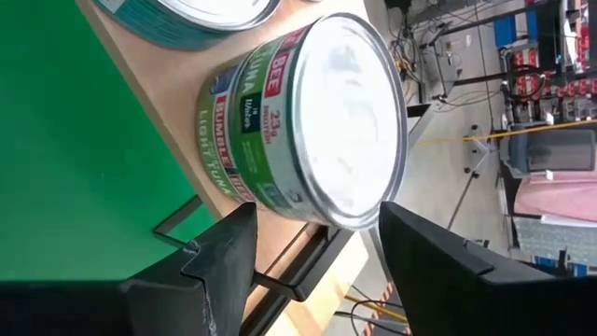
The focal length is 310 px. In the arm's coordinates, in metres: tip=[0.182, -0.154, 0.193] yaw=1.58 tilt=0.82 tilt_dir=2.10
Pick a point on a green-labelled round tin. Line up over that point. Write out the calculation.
Green-labelled round tin: pixel (308, 126)
Spot straight below the gripper: (326, 217)
Error right in the image ≈ -0.010 m
Error up in the image ≈ 0.032 m
Image right, in the arm's axes = (cos(yaw), sin(yaw)) = (cos(1.58), sin(1.58)) = (-0.009, 1.000)
Image up, in the arm's axes = (-sin(yaw), cos(yaw)) = (-1.000, -0.009)
Move = error right · image right + error up · image up = -0.010 · (-0.009, 1.000) + 0.032 · (-1.000, -0.009) = (-0.032, -0.010) m
Goal = tip + move = (0.182, -0.154) + (-0.032, -0.010) = (0.150, -0.164) m
Distance to move = √((-0.032)² + (-0.010)²) = 0.034 m
Lined up before the move (within 0.02 m)? 0.034 ≥ 0.02, so no
